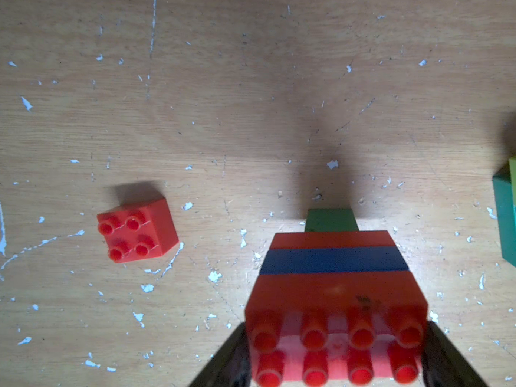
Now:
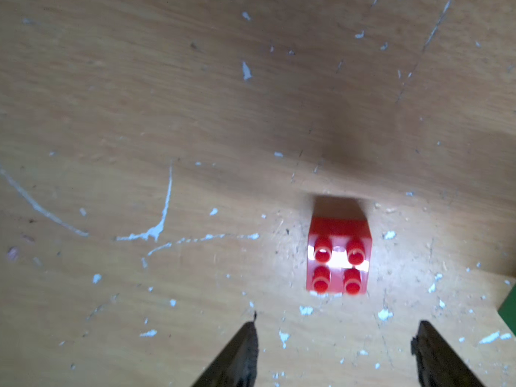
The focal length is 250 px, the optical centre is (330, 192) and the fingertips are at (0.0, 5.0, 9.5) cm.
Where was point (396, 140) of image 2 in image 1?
[159, 128]
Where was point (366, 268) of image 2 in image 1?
[154, 233]
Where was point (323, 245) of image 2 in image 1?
[104, 220]
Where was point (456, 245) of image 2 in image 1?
[246, 201]
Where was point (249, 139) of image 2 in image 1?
[48, 154]
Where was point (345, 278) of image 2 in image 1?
[133, 244]
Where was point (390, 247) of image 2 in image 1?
[193, 216]
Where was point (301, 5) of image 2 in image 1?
[48, 46]
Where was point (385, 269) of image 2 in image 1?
[198, 236]
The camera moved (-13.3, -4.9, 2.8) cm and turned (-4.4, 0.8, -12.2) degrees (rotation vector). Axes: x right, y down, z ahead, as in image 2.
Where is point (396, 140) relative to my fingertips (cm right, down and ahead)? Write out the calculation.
Match in image 1: (159, 128)
Lens distortion: small
Without the rotation = (159, 128) rotated by (4.4, -0.8, 12.2) degrees = (169, 70)
Parallax in x = 169 - 396 = -227 px
Pixels from centre = 169 - 330 = -161 px
Depth = (focal length × move right - pixels from centre × move ahead) / parallax = (250 × (-13.3) - (-161) × 2.8) / (-227) = (-3325 - (-450.8)) / (-227) = -2874.2 / (-227) = 12.7 cm
Right of the camera ≈ 3.3 cm
Down from the camera ≈ -2.4 cm
From the fingertips = (right, down, depth) - fingertips = (3.3, -2.4, 12.7) - (0.0, 5.0, 9.5) = (3.3, -7.4, 3.2) cm
Between the fingers? no
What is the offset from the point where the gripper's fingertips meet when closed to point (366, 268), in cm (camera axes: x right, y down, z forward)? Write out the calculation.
Match in image 1: (154, 233)
Lens distortion: small
Without the rotation = (154, 233) rotated by (4.4, -0.8, 12.2) degrees = (147, 175)
Parallax in x = 147 - 366 = -219 px
Pixels from centre = 147 - 330 = -183 px
Depth = (focal length × move right - pixels from centre × move ahead) / parallax = (250 × (-13.3) - (-183) × 2.8) / (-219) = (-3325 - (-512.4)) / (-219) = -2812.6 / (-219) = 12.8 cm
Right of the camera ≈ 1.8 cm
Down from the camera ≈ 3.7 cm
From the fingertips = (right, down, depth) - fingertips = (1.8, 3.7, 12.8) - (0.0, 5.0, 9.5) = (1.8, -1.3, 3.3) cm
Between the fingers? no
